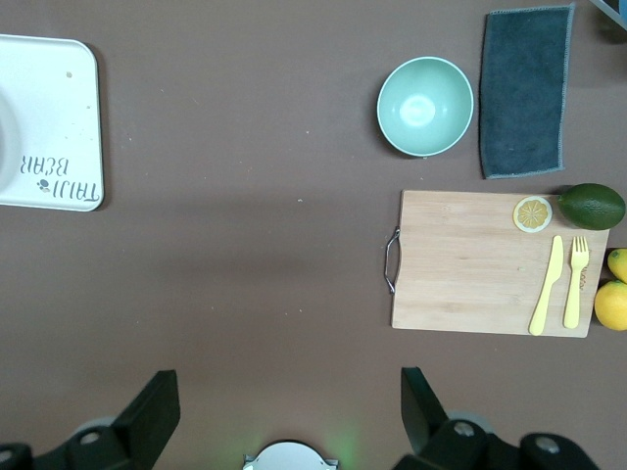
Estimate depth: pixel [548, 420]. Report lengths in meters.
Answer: Somewhere near 0.685 m.
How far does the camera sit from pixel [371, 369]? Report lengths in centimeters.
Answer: I'd estimate 68.1 cm.
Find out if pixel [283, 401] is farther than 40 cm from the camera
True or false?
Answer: True.
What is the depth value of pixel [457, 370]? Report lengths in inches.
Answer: It's about 26.4 in away.
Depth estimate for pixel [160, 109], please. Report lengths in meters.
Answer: Pixel [160, 109] sits about 0.598 m away.
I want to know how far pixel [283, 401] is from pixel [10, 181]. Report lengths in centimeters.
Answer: Around 61.1 cm.
